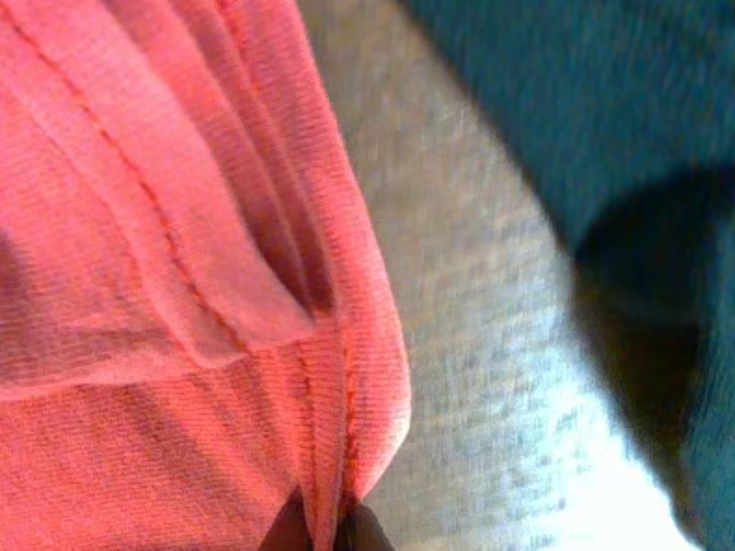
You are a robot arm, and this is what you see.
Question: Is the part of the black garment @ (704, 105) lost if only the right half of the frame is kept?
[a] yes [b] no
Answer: [b] no

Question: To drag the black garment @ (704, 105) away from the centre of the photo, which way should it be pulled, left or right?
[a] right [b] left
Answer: [a] right

